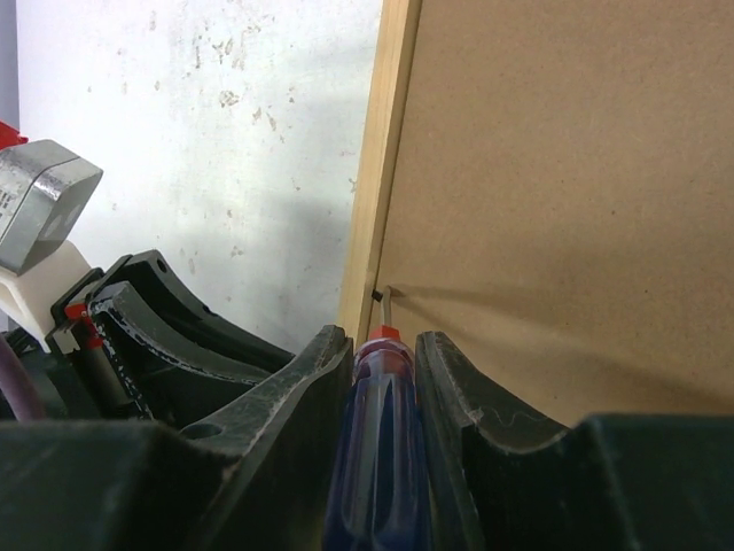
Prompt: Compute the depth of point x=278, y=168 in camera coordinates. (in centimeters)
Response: ~30 cm.

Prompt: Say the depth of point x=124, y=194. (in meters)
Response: ~0.44 m.

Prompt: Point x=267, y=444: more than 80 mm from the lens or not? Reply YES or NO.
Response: NO.

